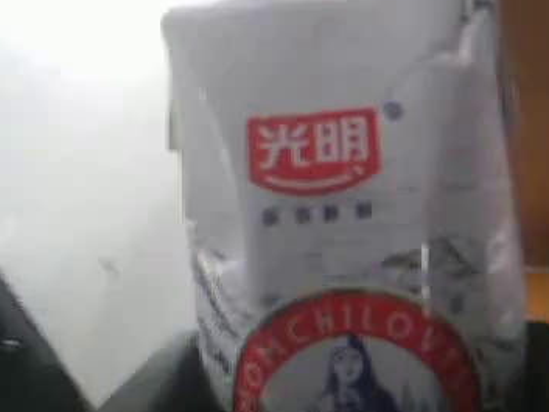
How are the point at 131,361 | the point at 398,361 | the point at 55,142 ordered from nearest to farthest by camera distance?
the point at 398,361 → the point at 131,361 → the point at 55,142

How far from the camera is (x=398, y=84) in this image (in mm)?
85

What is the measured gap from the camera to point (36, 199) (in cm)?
62.3

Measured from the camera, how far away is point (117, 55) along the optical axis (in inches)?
25.88

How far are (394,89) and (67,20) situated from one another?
66.5cm

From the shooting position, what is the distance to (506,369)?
88 millimetres

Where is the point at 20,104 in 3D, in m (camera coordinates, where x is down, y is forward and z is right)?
(-0.087, 0.678, -0.215)

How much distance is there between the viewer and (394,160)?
0.277 feet

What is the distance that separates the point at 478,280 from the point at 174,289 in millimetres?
460

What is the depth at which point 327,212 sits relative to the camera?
86mm

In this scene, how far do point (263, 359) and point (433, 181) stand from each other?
0.028 meters

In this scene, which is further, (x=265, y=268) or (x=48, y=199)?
(x=48, y=199)

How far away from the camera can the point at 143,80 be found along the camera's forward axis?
0.632 meters

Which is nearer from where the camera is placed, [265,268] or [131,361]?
[265,268]

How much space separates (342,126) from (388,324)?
0.023 meters

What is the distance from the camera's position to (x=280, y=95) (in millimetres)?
87

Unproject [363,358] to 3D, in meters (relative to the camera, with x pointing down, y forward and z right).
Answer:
(0.017, 0.084, 0.010)

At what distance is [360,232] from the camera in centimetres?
8.5

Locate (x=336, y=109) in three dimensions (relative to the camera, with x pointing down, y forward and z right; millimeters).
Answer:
(-11, 86, 7)

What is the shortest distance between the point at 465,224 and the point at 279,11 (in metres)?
0.033

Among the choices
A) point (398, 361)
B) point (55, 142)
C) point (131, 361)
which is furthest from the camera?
point (55, 142)

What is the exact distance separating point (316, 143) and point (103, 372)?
0.474 m
